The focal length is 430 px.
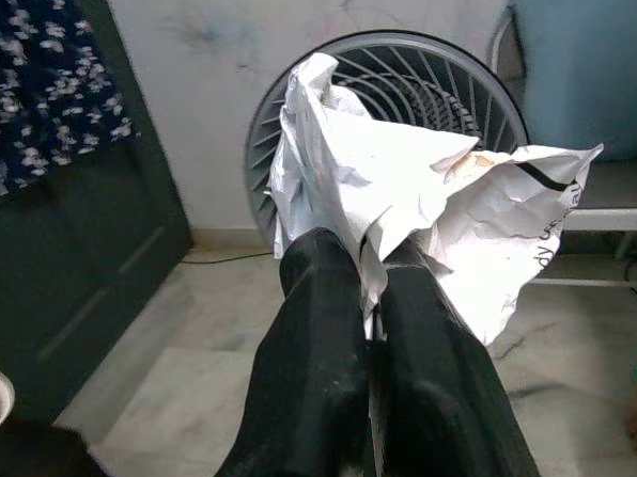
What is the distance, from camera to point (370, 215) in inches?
2.84

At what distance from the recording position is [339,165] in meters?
0.08

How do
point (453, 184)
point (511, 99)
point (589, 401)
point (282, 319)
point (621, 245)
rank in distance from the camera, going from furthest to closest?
point (621, 245) > point (589, 401) > point (511, 99) > point (453, 184) > point (282, 319)

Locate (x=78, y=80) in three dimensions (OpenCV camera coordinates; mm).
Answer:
(-557, -367, 1007)

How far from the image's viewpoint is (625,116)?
2.997 ft

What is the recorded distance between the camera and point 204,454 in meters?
0.92

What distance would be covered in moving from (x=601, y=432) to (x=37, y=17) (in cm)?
144.0

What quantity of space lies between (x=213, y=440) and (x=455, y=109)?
2.799 feet

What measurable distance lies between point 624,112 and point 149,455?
1.24 meters

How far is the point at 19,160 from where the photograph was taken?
0.90 m

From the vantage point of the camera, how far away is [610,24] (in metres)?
0.86

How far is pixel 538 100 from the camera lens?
951mm

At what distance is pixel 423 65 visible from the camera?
0.38 meters

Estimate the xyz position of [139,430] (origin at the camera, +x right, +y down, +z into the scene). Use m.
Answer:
(-0.402, 0.431, 0.985)

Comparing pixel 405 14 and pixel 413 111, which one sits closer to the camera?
pixel 413 111

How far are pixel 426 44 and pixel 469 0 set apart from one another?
785 millimetres

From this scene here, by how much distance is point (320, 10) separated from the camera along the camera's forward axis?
3.546 feet

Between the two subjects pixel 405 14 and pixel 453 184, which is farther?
pixel 405 14

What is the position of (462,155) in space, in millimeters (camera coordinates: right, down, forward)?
(29, -17, 88)

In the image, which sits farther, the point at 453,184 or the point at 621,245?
the point at 621,245

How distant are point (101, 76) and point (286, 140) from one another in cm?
111.3

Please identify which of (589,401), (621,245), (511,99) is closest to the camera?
(511,99)

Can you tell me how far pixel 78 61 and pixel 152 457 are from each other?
0.90 m
